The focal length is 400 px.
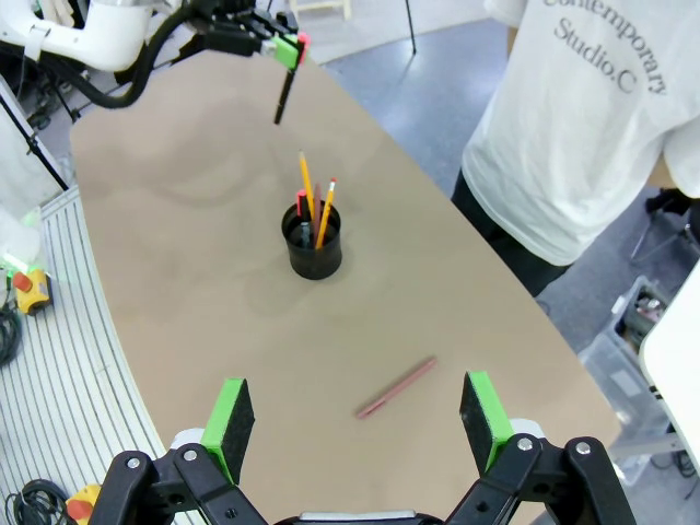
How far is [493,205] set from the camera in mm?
764

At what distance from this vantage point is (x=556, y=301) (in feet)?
5.200

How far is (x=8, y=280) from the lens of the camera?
0.692 m

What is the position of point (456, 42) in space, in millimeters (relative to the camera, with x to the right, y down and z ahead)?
(742, -1615, 2391)

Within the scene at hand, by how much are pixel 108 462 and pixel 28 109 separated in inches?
117.87

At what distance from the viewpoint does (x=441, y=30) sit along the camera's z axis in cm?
246.0

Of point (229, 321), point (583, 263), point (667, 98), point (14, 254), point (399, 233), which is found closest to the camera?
point (667, 98)

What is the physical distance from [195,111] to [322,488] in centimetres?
76.8

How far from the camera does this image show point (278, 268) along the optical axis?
2.022 feet

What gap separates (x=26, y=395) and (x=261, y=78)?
89.4 cm

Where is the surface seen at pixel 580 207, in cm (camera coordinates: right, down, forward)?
(39.6, -11.3, 60.1)

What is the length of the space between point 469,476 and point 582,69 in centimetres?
58.9

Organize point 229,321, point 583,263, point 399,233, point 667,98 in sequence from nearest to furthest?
point 667,98
point 229,321
point 399,233
point 583,263

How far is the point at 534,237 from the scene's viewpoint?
727mm

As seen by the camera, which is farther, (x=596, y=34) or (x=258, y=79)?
(x=258, y=79)

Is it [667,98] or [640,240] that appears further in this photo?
[640,240]

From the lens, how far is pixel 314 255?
0.541 m

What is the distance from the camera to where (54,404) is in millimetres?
633

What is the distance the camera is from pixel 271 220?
2.144 ft

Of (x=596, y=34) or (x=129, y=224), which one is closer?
(x=596, y=34)

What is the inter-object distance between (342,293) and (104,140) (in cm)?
65.7

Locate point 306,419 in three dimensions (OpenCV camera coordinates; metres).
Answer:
(-0.060, 0.201, 0.521)

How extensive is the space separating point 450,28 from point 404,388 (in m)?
2.816
